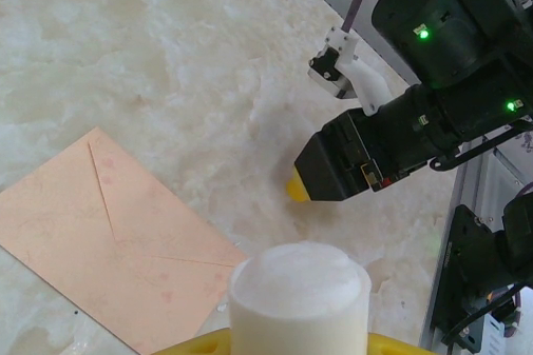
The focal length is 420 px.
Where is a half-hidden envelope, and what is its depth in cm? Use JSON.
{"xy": [90, 220], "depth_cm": 29.3}
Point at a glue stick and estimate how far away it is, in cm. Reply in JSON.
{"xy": [297, 296], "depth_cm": 6.1}
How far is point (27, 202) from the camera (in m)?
0.276
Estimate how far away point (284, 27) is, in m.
0.534
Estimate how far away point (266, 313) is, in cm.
6.0
